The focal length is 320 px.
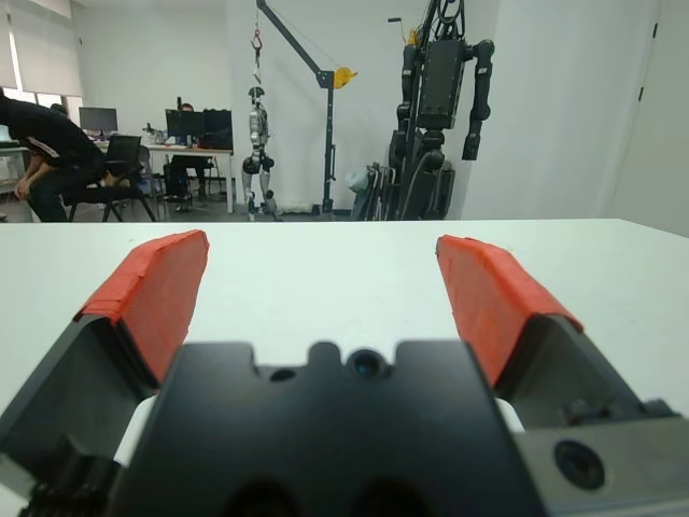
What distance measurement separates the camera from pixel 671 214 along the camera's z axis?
2.12 metres

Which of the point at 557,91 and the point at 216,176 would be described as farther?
the point at 216,176

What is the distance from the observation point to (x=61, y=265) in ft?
1.26

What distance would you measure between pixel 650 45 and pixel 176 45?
431.2 centimetres

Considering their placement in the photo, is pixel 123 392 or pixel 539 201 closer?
pixel 123 392

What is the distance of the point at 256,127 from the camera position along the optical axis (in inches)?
114.61

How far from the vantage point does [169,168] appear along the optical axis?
12.085ft

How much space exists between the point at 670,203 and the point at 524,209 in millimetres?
875

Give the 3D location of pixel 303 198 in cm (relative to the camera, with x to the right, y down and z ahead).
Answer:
(-22.5, -77.8, 349.2)

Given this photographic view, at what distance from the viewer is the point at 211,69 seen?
3.69m

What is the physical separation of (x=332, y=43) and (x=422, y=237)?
3.12m

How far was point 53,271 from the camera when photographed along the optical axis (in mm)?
369

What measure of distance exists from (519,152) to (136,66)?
161.33 inches

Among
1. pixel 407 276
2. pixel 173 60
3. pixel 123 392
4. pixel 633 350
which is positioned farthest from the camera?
pixel 173 60

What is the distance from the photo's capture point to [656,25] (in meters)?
2.07

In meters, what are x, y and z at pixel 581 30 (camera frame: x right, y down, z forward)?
(1.729, -1.609, 2.097)

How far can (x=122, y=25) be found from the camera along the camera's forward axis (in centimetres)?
352.1
